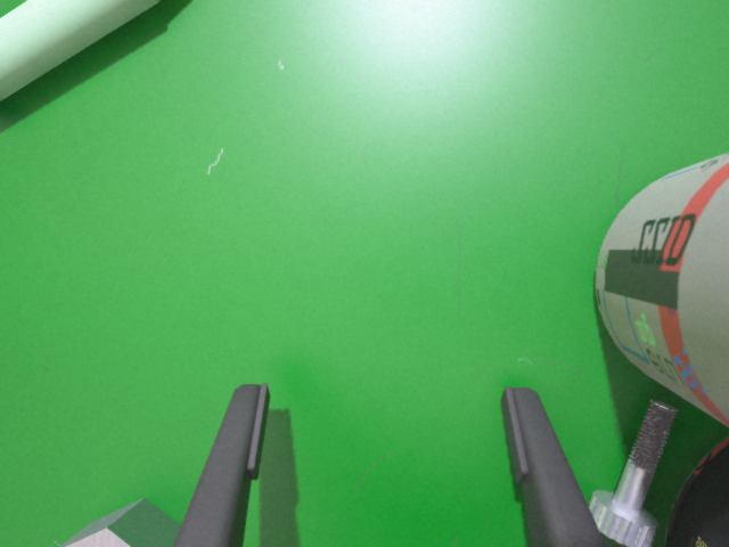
What's the camera depth reading for the bolt located at (x=635, y=483)?
(A) 4.7 inches
(B) 10.2 inches
(C) 1.0 inches
(D) 2.2 inches

(A)

whether the marker located at (x=55, y=34) is farther from the viewer than the surface at (x=29, y=406)
(A) No
(B) Yes

(A)

How far is the surface at (x=326, y=303) from me, looking through this camera?
(A) 5.5 inches
(B) 3.3 inches
(C) 2.0 inches

(A)

Distance from the marker located at (x=55, y=34) to the bolt located at (x=635, y=483)?
(A) 7.0 inches
(B) 11.8 inches

(A)

I'd like the distance from the camera to the surface at (x=43, y=389).
(A) 3.6 inches
(B) 2.1 inches
(C) 1.2 inches
(D) 6.1 inches

(D)

13 inches: is the surface at (x=182, y=227) farther than that from the camera?
(A) Yes
(B) No

(B)

